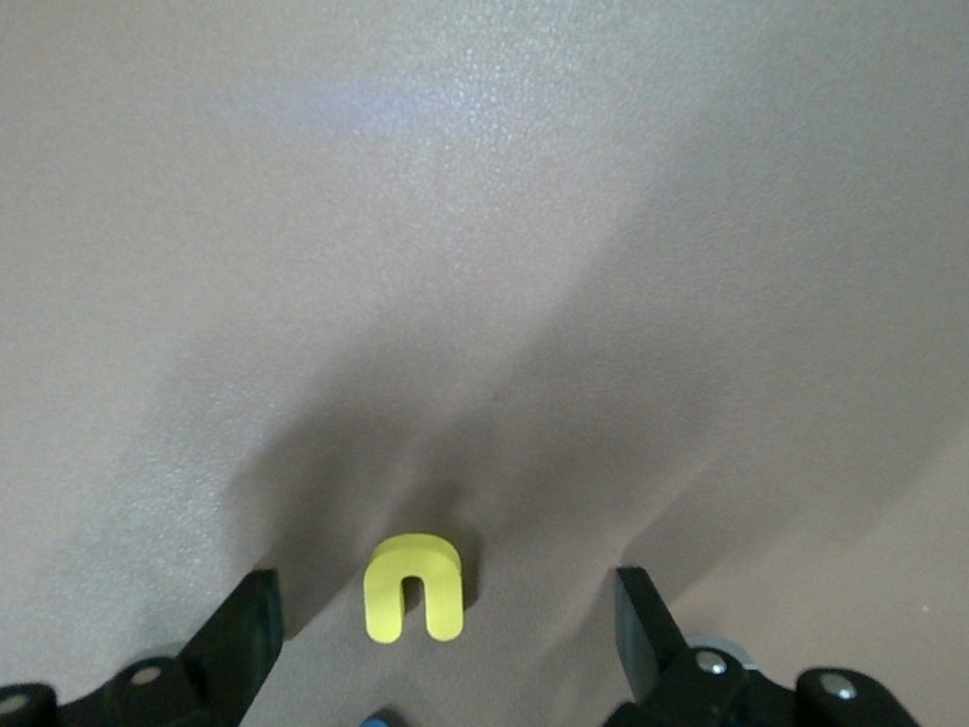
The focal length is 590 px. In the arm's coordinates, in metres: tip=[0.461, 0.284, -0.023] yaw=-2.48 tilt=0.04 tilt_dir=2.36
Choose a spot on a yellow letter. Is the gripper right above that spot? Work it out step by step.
Yellow letter: at (429, 559)
Spot straight below the gripper: (449, 579)
Gap right in the picture ~ -0.003 m
Gap up in the picture ~ 0.017 m
Picture right, in the arm's axes = (cos(yaw), sin(yaw)) = (cos(-2.48), sin(-2.48)) = (-0.789, -0.614)
Picture up, in the arm's axes = (-sin(yaw), cos(yaw)) = (0.614, -0.789)
Move = gap right * picture right + gap up * picture up = -0.003 * (-0.789, -0.614) + 0.017 * (0.614, -0.789) = (0.013, -0.012) m
Goal = tip + move = (0.461, 0.284) + (0.013, -0.012) = (0.474, 0.272) m
Distance to move = sqrt(0.013**2 + (-0.012)**2) = 0.018 m
Lined up (within 0.02 m)? 0.018 < 0.02, so yes
